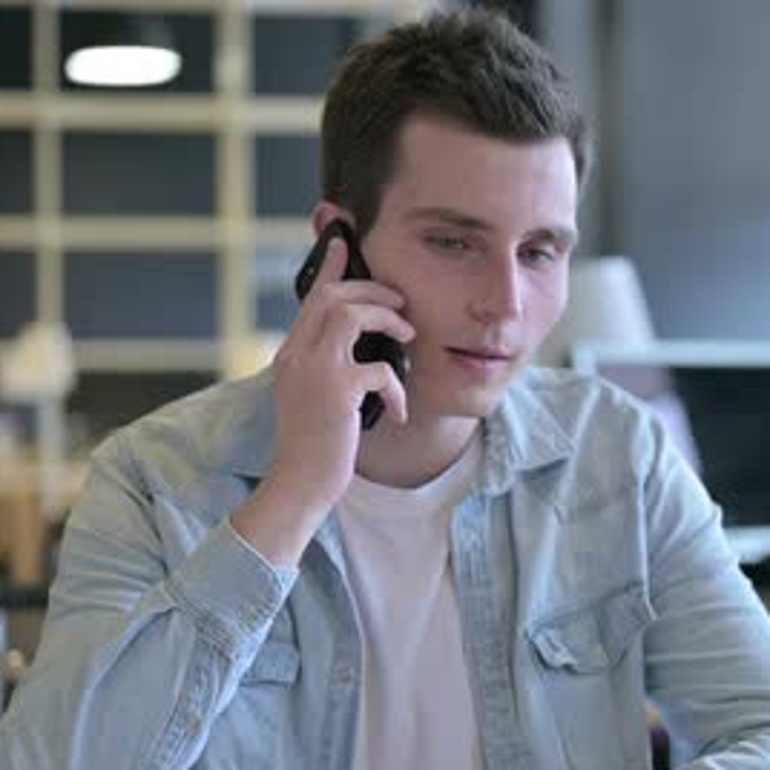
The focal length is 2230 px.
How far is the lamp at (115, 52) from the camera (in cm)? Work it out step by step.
Edge pixels: (63, 60), (183, 60)
Real span ≈ 33.0 cm
Span in pixels = 183 − 63 = 120 px
Depth = focal length × real span ÷ span in pixels = 2230 × 33.0 ÷ 120 = 613.2 cm
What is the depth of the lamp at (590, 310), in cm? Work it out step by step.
Edge pixels: (539, 357), (654, 325)
Real span ≈ 24.5 cm
Span in pixels = √((654 − 539)² + (357 − 325)²) = 119 px
Depth = focal length × real span ÷ span in pixels = 2230 × 24.5 ÷ 119 = 459.1 cm
